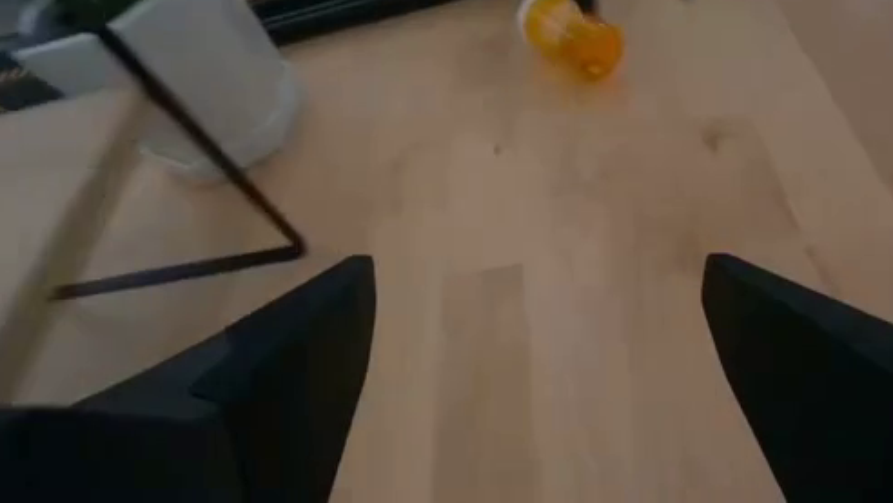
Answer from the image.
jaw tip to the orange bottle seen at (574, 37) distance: 0.302 m
